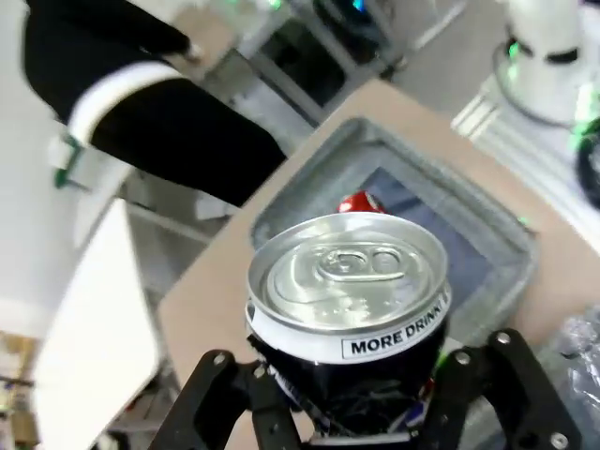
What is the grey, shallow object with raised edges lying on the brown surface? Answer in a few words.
A grey tray.
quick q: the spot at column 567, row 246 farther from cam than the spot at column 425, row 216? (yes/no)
No.
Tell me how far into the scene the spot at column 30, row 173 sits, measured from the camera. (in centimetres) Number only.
144
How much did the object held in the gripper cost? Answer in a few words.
Can't tell from the photo.
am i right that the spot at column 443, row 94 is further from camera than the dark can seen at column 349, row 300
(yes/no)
Yes.
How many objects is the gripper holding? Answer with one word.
One
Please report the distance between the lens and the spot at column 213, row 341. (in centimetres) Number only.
52
